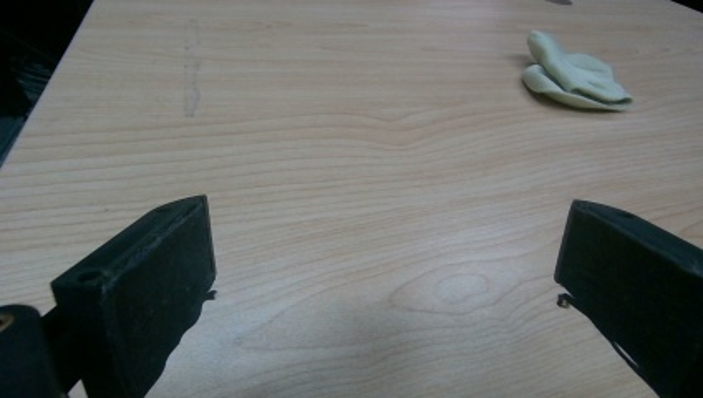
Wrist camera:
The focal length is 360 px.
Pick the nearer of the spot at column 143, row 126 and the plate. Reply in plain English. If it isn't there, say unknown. unknown
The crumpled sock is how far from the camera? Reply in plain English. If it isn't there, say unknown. The scene depth at the crumpled sock is 27.5 centimeters.
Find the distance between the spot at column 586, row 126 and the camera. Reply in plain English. Looking through the camera, the spot at column 586, row 126 is about 25.6 centimeters away.
